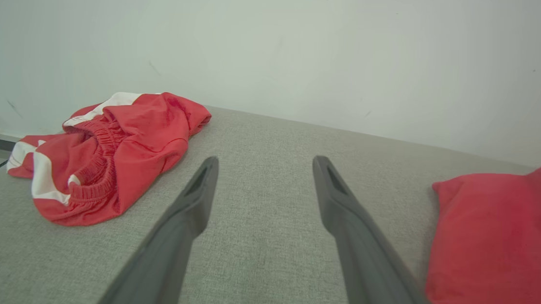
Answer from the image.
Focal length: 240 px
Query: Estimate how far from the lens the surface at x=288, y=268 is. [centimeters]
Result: 19.7 centimeters.
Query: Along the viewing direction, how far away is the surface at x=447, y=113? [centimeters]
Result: 63.1 centimeters.
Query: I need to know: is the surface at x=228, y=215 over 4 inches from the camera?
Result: Yes.
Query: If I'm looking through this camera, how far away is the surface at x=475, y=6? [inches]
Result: 20.6 inches.
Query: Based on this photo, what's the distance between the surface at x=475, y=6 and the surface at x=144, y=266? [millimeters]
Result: 769 millimeters.
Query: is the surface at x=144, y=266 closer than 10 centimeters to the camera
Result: Yes.
